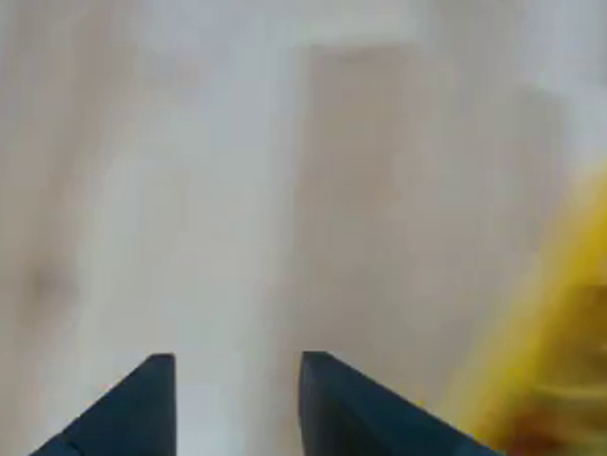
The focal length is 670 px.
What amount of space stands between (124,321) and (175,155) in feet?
0.241

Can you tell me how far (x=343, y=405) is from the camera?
0.085 m

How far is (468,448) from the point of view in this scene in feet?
0.248

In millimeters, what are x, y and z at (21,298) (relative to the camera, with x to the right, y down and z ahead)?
(-117, 29, 260)

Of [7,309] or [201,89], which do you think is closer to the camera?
[7,309]

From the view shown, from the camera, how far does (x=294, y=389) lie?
0.236 meters

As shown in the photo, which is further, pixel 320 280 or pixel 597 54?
pixel 597 54

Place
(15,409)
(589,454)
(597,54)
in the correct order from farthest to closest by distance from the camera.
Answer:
(597,54) > (15,409) > (589,454)

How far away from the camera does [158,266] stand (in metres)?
0.259

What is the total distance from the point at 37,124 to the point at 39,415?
13.2cm

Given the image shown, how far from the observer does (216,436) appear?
232 millimetres

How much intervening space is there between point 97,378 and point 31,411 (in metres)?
0.030

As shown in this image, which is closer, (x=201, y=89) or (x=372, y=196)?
(x=372, y=196)

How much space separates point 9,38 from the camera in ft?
1.024

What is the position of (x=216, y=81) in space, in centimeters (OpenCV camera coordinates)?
(-3.8, -6.3, 28.8)

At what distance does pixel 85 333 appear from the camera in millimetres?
251

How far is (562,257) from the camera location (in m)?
0.243

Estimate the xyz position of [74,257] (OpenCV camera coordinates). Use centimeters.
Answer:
(-9.5, 1.2, 26.4)

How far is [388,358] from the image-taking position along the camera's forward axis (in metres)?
0.237

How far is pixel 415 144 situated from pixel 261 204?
62mm

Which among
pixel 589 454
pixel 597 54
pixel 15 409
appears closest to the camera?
pixel 589 454

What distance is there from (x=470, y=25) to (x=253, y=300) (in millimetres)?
139

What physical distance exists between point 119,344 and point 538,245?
6.10 inches
